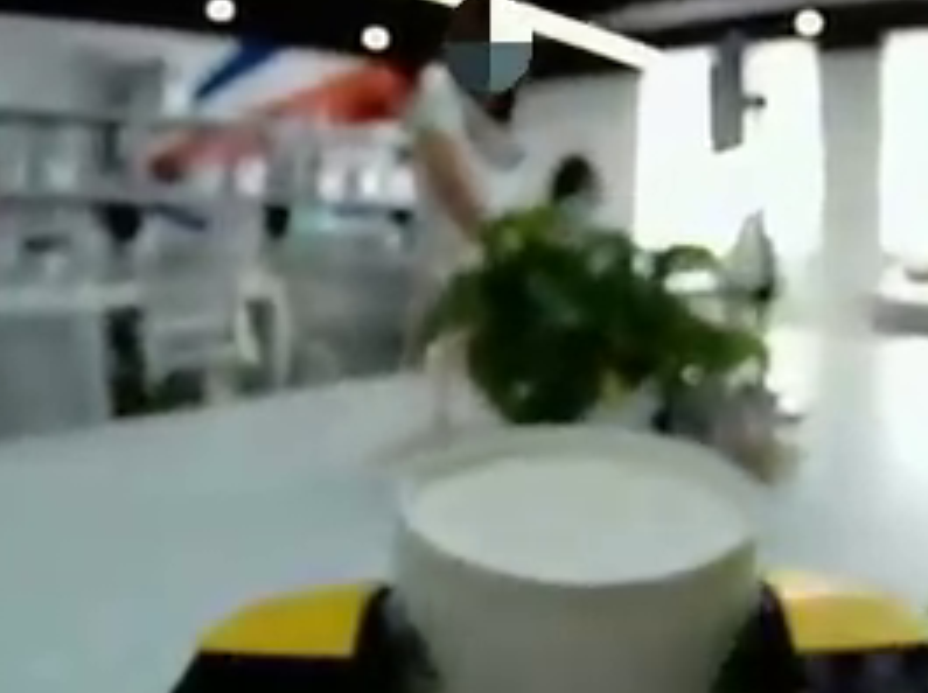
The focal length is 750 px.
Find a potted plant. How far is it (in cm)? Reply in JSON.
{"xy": [565, 320], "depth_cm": 73.7}
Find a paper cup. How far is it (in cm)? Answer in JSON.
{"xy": [572, 589], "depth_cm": 8.1}
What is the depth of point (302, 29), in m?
5.39
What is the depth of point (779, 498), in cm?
76.3
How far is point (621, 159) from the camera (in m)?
6.17
